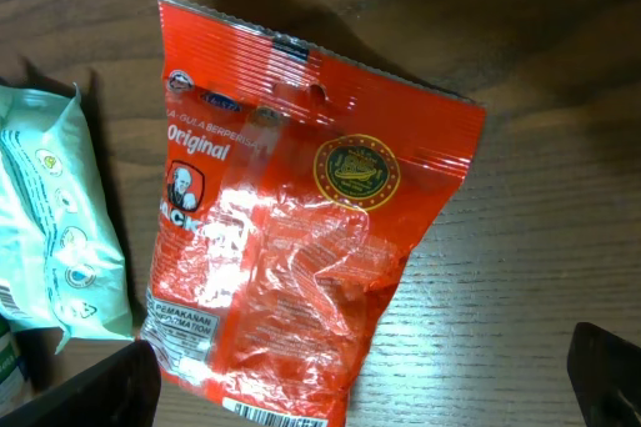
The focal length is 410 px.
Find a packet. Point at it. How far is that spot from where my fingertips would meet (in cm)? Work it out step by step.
Where the fingertips would meet: at (352, 368), depth: about 9.5 cm
Packet: at (48, 259), depth: about 19.0 cm
Forward = object depth - fingertip depth = 19.0 - 9.5 = 9.5 cm
Right of the fingertips: about -14.4 cm
Down from the fingertips: about -1.6 cm
Total distance = sqrt(forward^2 + right^2 + down^2) = sqrt(9.5^2 + (-14.4)^2 + (-1.6)^2) = 17.3 cm
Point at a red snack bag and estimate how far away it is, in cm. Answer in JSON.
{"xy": [322, 150], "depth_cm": 13.6}
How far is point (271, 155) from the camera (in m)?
0.135
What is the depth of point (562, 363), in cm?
16.1
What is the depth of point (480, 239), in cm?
15.5
